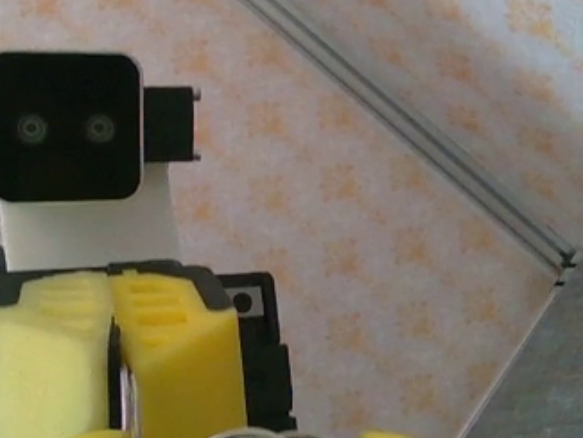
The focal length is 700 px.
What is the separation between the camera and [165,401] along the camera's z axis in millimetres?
115

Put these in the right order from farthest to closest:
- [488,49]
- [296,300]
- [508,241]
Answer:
[508,241], [296,300], [488,49]

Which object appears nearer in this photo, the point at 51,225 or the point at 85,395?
the point at 85,395

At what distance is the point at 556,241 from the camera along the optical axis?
936mm

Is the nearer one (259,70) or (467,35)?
(467,35)

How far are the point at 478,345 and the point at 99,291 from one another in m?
0.845

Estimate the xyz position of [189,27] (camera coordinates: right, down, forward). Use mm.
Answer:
(-129, -240, 869)

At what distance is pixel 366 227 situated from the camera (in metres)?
0.905

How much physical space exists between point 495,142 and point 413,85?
12.0cm

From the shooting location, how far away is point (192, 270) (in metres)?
0.174

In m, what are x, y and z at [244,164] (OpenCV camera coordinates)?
(-0.059, -0.068, 0.873)

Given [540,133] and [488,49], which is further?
[540,133]

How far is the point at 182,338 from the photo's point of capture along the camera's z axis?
4.92 inches

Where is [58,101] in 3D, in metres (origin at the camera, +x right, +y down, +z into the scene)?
(-0.062, -0.031, 0.181)

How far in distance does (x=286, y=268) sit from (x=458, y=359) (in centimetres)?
25.5

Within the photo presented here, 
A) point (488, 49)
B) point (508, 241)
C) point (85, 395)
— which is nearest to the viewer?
point (85, 395)

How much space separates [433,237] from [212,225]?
0.289 meters

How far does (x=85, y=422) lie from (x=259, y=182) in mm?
772

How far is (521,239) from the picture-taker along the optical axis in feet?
3.109

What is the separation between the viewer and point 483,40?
70.6 centimetres

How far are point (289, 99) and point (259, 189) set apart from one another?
0.402 feet

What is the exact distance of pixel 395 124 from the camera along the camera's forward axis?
2.980ft

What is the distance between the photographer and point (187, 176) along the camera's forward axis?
2.801 ft
